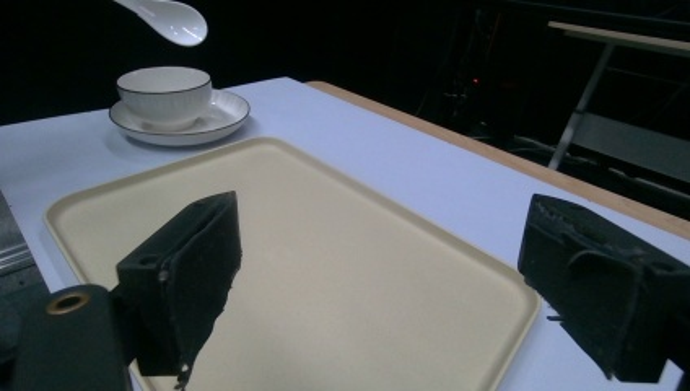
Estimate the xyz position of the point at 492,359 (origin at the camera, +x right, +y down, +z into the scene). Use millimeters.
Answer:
(103, 114, 245)

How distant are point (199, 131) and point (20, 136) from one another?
0.708ft

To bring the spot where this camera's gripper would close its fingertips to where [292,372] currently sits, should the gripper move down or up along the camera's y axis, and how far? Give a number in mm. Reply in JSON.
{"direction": "down", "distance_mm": 107}

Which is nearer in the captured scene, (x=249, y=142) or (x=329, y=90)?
(x=249, y=142)

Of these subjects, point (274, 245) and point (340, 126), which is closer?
point (274, 245)

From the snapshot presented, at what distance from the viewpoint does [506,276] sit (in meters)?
0.309

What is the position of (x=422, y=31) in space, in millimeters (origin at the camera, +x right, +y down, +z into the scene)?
(372, -779, 1682)

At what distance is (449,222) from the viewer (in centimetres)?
37.7

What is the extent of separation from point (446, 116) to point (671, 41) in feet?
3.284

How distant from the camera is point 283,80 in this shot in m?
0.730

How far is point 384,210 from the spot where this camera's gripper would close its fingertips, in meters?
0.270

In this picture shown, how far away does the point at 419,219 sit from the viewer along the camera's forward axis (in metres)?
0.360

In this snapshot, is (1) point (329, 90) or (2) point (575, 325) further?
(1) point (329, 90)

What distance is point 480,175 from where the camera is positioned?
1.558 ft

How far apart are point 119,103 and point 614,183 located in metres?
2.130

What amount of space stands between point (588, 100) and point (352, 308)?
1.649 m

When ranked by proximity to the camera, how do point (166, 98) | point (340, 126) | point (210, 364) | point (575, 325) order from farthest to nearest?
point (340, 126) > point (166, 98) > point (210, 364) > point (575, 325)

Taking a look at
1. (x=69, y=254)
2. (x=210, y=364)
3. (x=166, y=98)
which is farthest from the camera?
(x=166, y=98)

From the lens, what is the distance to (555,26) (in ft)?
3.865

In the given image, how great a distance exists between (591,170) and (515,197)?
71.49 inches

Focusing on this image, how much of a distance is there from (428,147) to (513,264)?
0.244 meters

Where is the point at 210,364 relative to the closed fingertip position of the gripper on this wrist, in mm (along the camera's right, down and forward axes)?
(-94, 101, 112)

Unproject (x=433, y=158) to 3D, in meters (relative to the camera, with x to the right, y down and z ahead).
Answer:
(0.126, -0.051, 0.501)

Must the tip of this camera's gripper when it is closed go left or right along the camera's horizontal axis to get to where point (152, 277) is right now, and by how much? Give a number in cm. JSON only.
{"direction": "left", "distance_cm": 4.3}

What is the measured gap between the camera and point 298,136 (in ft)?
1.699

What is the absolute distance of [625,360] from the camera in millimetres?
65

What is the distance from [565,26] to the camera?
114.7cm
